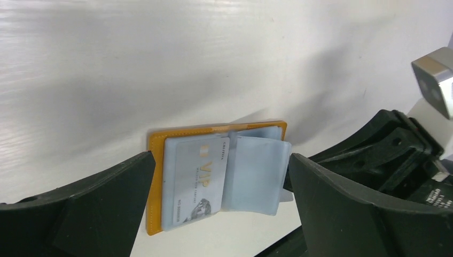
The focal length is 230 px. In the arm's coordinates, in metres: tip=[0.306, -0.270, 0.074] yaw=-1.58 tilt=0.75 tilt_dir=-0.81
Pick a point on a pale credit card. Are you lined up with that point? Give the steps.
Pale credit card: pixel (202, 155)
Spot straight below the gripper: (182, 125)
Offset right in the image ≈ 0.015 m
Offset up in the image ≈ -0.032 m
Image right, in the arm's axes = (cos(yaw), sin(yaw)) = (cos(-1.58), sin(-1.58)) = (-0.009, -1.000)
Image up, in the arm's axes = (-sin(yaw), cos(yaw)) = (1.000, -0.009)
Move = offset right × image right + offset up × image up = 0.015 × (-0.009, -1.000) + (-0.032) × (1.000, -0.009) = (-0.032, -0.015) m
Goal = tip + move = (0.306, -0.270) + (-0.032, -0.015) = (0.274, -0.285) m
Distance to move = √((-0.032)² + (-0.015)²) = 0.035 m
Lined up (within 0.02 m)? 0.035 ≥ 0.02, so no
